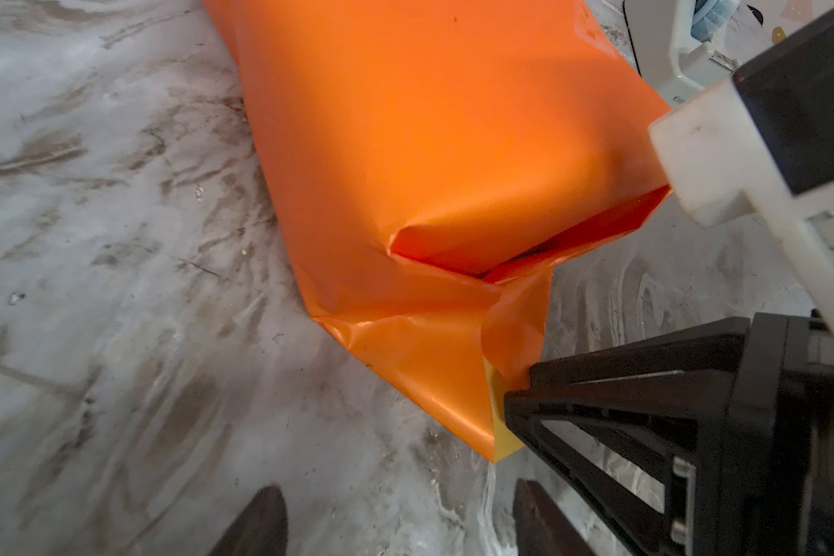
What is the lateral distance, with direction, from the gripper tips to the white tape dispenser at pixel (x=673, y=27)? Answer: right 0.198 m
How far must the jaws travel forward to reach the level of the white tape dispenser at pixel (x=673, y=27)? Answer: 0.286 m
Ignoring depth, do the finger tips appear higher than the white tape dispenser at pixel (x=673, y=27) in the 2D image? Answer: no
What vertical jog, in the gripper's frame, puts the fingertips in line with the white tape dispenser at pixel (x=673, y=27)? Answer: up 0.098 m
